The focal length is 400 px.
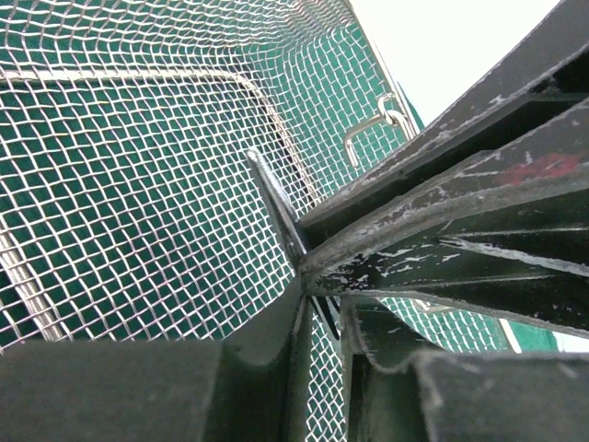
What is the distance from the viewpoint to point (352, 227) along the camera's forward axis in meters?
0.090

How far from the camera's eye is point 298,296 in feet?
0.346

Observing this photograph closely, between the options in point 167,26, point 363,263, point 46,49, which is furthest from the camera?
point 167,26

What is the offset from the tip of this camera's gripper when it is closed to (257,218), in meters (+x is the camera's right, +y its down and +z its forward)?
(-0.030, -0.020, 0.044)

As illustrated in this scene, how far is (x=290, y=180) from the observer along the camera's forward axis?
0.731ft

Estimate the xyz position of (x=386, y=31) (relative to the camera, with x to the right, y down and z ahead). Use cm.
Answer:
(10.7, -22.1, 45.5)

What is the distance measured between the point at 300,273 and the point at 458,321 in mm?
161

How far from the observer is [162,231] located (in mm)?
154

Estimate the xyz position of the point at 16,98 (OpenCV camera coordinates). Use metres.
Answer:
(-0.088, -0.039, 0.133)

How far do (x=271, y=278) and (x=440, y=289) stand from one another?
0.101 m

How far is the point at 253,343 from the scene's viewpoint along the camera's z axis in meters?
0.078

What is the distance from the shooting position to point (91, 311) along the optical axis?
127 millimetres

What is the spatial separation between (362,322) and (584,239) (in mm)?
52

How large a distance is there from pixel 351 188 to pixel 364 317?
0.031 m

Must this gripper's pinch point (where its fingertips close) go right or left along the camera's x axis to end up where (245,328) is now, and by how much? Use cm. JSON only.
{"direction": "left", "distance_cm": 2.3}

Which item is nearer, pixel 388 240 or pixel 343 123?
pixel 388 240

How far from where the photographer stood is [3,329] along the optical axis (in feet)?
0.360

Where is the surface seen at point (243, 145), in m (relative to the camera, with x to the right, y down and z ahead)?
(-0.025, -0.038, 0.203)

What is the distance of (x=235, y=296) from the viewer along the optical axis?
16.8cm

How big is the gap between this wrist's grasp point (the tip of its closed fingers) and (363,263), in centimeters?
5.7

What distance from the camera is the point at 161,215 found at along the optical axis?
15.6 cm

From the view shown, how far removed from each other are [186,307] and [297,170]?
10.7 centimetres

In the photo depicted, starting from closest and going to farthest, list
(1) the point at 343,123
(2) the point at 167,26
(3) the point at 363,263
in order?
(3) the point at 363,263 < (2) the point at 167,26 < (1) the point at 343,123

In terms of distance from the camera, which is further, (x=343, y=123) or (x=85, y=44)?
(x=343, y=123)

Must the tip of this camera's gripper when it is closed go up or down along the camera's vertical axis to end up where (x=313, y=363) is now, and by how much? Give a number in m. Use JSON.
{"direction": "down", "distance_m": 0.046}

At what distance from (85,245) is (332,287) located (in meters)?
0.083

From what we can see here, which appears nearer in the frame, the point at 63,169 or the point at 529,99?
the point at 529,99
